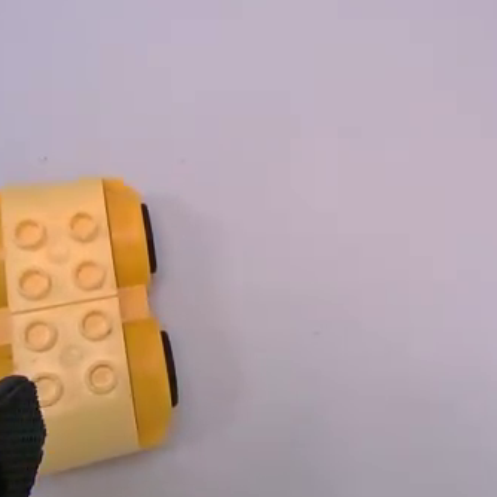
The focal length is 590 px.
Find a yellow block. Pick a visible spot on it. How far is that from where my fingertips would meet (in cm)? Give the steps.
Where the fingertips would meet: at (320, 406), depth ~ 9.5 cm
Yellow block: at (70, 345), depth ~ 17.4 cm
Ahead = object depth - fingertip depth = 17.4 - 9.5 = 7.9 cm
Right of the fingertips ~ -7.4 cm
Down from the fingertips ~ 1.1 cm
Straight-line distance = sqrt(ahead**2 + right**2 + down**2) = sqrt(7.9**2 + (-7.4)**2 + 1.1**2) = 10.9 cm
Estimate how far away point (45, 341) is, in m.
0.17
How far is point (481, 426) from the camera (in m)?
0.24
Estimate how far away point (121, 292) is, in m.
0.20
